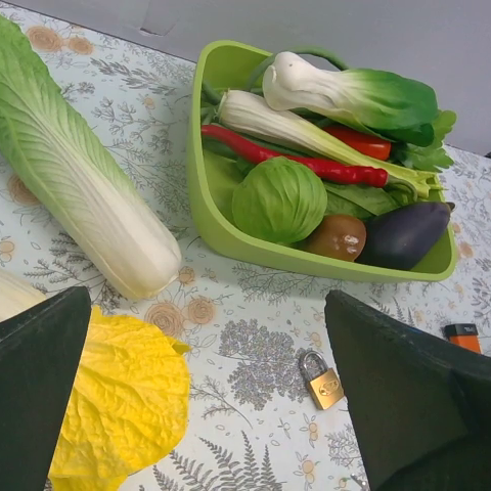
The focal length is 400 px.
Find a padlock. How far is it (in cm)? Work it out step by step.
Position in the image: (325, 388)
Opposite edges: (307, 351), (333, 403)
Apparent size = sqrt((333 - 307)^2 + (403 - 351)^2) = 58 px
Physical size ≈ 5.8 cm
Distance = focal length * physical size / apparent size = 400 * 5.8 / 58 = 40.0 cm
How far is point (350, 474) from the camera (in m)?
0.402
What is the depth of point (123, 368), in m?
0.260
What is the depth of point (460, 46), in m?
0.579
